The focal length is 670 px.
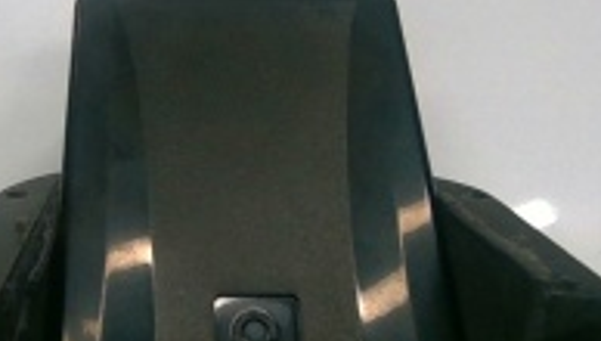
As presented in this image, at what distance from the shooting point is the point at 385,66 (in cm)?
10.2

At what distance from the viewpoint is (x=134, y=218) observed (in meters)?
0.084

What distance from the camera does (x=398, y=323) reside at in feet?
0.270

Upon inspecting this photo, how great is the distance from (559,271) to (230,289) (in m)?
0.035

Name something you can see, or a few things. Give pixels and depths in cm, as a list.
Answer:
- black eraser (255, 311): 7.9 cm

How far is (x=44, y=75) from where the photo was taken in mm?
137

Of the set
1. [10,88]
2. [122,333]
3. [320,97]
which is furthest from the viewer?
[10,88]

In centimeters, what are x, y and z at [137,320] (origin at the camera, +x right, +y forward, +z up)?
(-1.9, 7.7, -1.8)

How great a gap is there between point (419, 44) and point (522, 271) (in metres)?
0.087

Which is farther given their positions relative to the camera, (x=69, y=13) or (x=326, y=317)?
(x=69, y=13)

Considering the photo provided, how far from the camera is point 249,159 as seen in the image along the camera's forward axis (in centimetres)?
9.0

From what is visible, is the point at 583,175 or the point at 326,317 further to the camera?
the point at 583,175

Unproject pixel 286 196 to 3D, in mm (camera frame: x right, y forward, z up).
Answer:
(-2, 88, -3)

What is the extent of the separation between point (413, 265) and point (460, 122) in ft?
0.211

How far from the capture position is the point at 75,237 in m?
0.081

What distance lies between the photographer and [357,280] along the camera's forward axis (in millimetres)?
84

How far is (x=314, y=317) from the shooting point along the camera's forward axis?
0.080 metres

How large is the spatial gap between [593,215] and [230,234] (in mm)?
82
